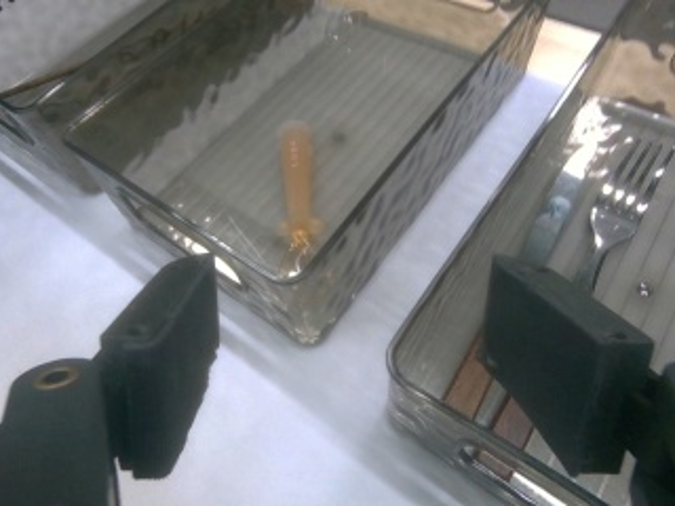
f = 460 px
The distance between the lens and point (157, 445) is 0.068m.
The distance separating point (26, 239) and point (610, 275) is roughly 0.347m.
The real-world distance between point (475, 450) and point (659, 483) is approximately 0.105m.
Point (595, 424) lies at a distance from point (296, 378) of about 0.172m.
Given point (296, 378) and point (659, 483), the farther one from the lens is point (296, 378).
In terms of distance to the camera, between point (26, 239) and point (475, 450) the larger belongs to point (26, 239).
Seen from the camera, point (610, 275) lies at a depth of 0.249m.
The scene depth at point (595, 424) is 0.073m.
